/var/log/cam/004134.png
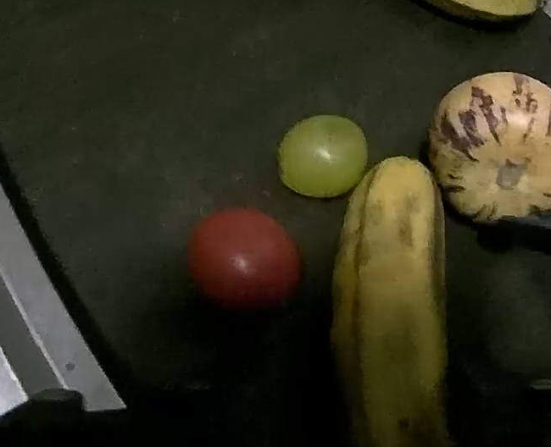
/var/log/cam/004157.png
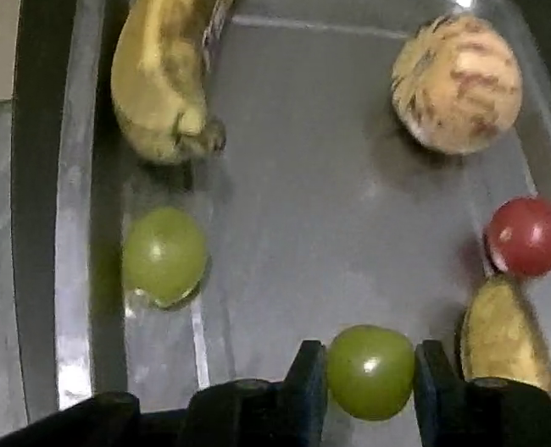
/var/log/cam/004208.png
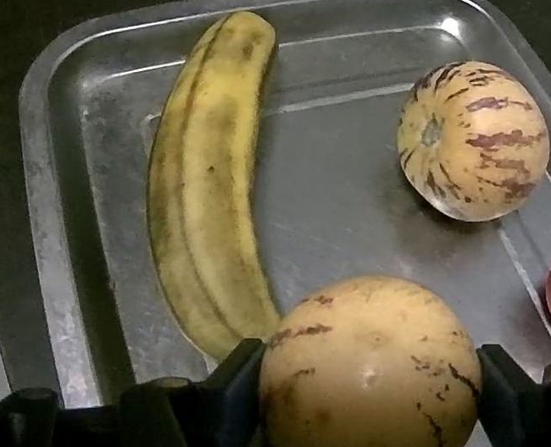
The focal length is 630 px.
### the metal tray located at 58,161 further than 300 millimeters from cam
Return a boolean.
False

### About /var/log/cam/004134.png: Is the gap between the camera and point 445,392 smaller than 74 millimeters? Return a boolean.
False

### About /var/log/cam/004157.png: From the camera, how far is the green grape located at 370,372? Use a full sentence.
The distance from the camera to the green grape located at 370,372 is 143 millimeters.

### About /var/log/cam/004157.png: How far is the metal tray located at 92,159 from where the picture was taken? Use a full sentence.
The estimated depth of the metal tray located at 92,159 from the camera is 195 millimeters.

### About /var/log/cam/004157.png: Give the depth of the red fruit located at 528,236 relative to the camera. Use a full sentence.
Looking through the camera, the red fruit located at 528,236 is about 210 millimeters away.

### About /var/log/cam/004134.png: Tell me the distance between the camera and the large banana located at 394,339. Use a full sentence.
The large banana located at 394,339 is at a depth of 148 millimeters.

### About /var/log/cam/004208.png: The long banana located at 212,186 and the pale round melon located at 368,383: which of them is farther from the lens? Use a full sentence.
Of the pair the long banana located at 212,186 and the pale round melon located at 368,383, the one farther out is the long banana.

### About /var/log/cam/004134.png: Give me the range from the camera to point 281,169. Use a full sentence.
The range from the camera to point 281,169 is 193 millimeters.

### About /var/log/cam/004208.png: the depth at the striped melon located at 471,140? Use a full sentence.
From the lens, the striped melon located at 471,140 is about 180 millimeters away.

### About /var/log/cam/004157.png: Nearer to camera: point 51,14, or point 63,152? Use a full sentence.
Looking at point 51,14 and point 63,152, the camera sits closer to point 63,152.

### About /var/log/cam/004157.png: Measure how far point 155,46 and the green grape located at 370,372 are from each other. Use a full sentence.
Measured in 3D, the distance from point 155,46 to the green grape located at 370,372 is 122 millimeters.

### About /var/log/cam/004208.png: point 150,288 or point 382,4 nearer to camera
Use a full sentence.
Depth-wise, of point 150,288 and point 382,4, the nearer is point 150,288.

